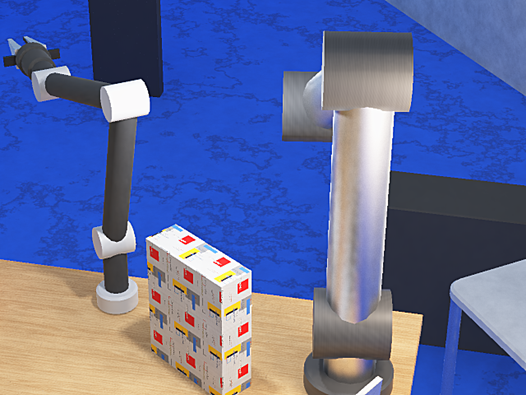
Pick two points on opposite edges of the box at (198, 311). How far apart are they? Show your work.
True span ≈ 23.3 cm
Edges: (198, 239), (198, 385)
Span in pixels = 385 - 239 = 146 px
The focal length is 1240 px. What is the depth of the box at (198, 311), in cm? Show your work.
Depth = focal length × true span / span in pixels = 1240 × 23.3 / 146 = 197.9 cm
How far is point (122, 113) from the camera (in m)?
1.791
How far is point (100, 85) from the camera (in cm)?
187.6
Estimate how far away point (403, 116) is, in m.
4.452
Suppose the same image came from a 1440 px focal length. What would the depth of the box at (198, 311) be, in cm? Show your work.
Depth = focal length × true span / span in pixels = 1440 × 23.3 / 146 = 229.8 cm
